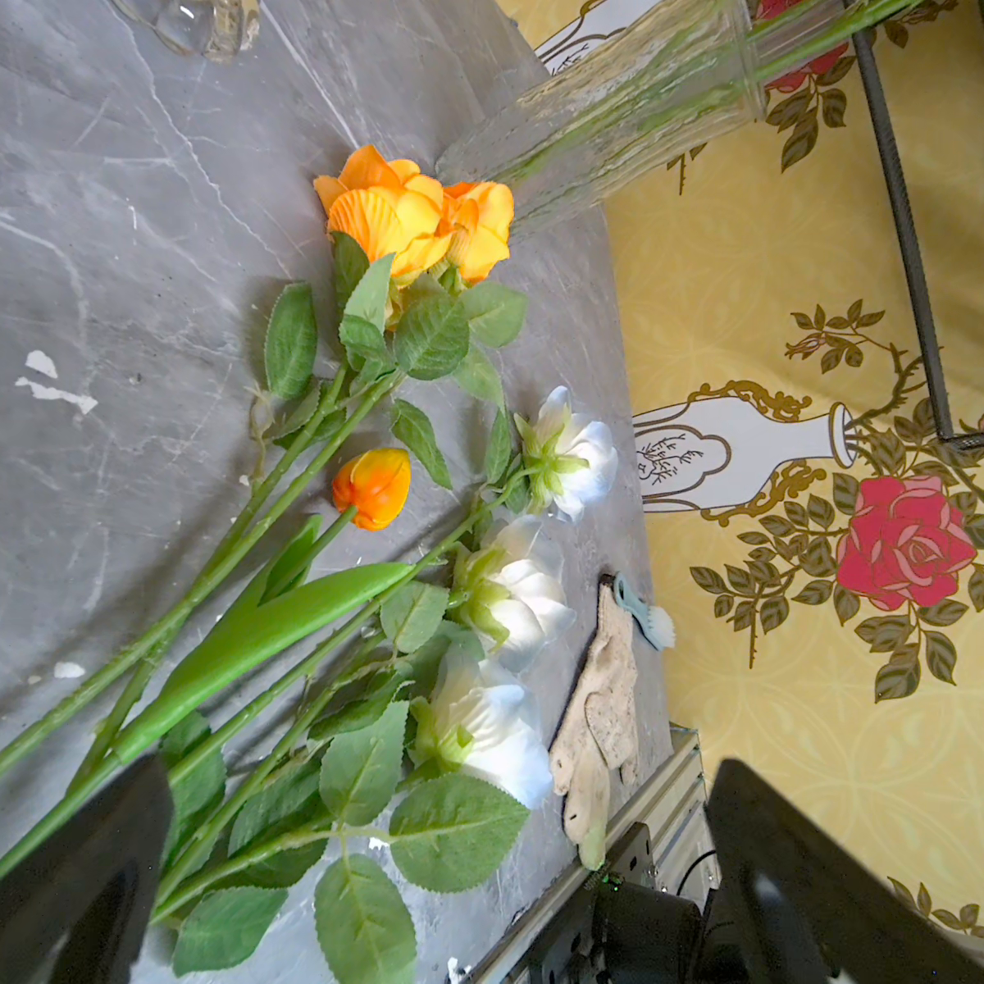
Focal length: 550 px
the leaf near (456,825) distance (gripper tips) - 0.161 metres.
the cream-white bloom near (571,456) distance (gripper tips) - 0.333 metres.
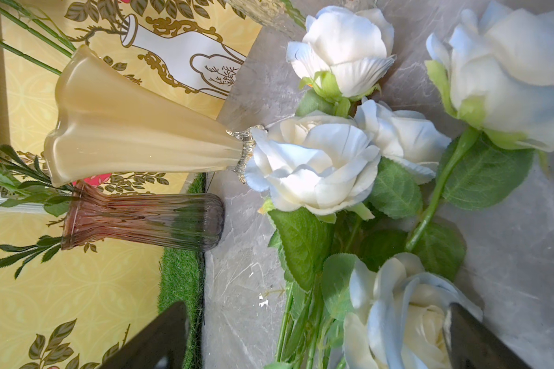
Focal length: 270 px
the cream-white bloom near (532,69) distance (gripper tips) - 0.126 metres.
the leaf near (396,193) distance (gripper tips) - 0.107 metres.
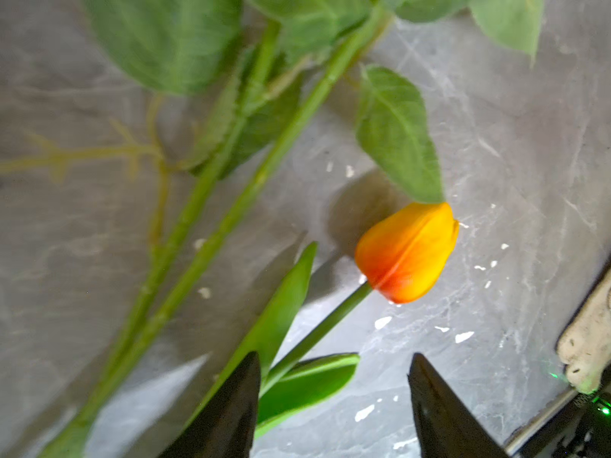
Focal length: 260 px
the orange rose stem near (345,307) distance (gripper tips) - 0.032 metres.
the orange bud near (404,250) distance (gripper tips) - 0.050 metres.
